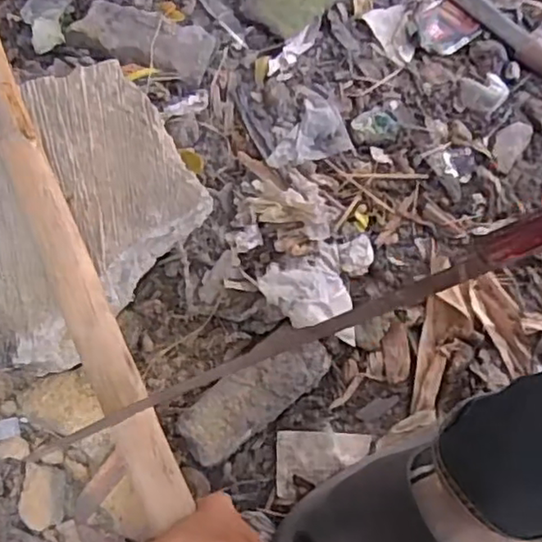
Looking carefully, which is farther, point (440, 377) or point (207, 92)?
point (207, 92)

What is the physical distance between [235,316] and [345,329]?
105 millimetres

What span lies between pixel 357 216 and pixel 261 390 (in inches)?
8.96

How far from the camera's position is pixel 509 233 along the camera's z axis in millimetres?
376

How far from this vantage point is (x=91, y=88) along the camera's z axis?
628 mm

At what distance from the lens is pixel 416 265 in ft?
2.19

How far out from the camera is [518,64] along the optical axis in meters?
0.80

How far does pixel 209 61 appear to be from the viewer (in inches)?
28.82

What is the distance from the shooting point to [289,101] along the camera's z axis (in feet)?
2.41

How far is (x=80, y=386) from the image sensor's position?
0.57m

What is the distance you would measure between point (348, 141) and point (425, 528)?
1.361ft

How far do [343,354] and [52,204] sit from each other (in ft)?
1.00

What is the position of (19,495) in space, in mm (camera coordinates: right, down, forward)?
(-226, 202, 537)

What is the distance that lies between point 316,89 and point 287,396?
0.37 meters

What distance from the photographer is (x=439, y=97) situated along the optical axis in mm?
765

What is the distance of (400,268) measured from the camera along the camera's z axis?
659 mm

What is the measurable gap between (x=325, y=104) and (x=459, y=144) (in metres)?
0.16

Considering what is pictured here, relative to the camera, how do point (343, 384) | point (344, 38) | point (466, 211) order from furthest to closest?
point (344, 38), point (466, 211), point (343, 384)

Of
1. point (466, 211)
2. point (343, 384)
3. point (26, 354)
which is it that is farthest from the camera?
point (466, 211)

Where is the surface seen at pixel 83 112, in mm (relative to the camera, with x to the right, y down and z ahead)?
(-188, -157, 616)

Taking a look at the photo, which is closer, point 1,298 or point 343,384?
point 1,298

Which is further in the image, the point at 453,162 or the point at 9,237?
the point at 453,162

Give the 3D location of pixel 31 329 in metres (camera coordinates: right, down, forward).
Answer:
(-0.211, 0.051, 0.534)
